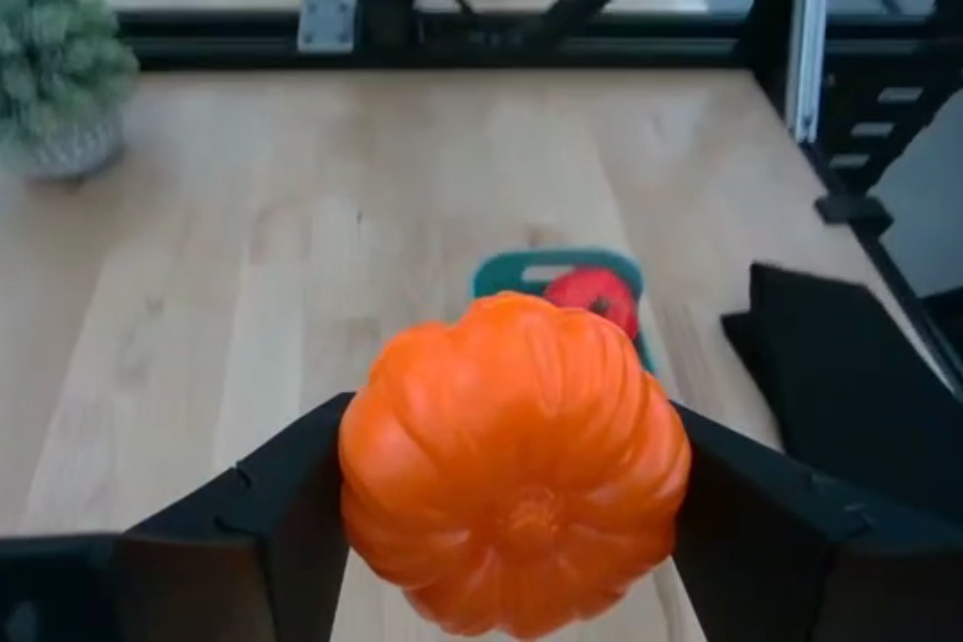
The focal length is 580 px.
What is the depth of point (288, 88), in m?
0.52
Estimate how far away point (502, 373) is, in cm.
7.4
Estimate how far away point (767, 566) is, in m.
0.07
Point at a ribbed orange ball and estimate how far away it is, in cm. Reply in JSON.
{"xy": [512, 466], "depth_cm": 7.2}
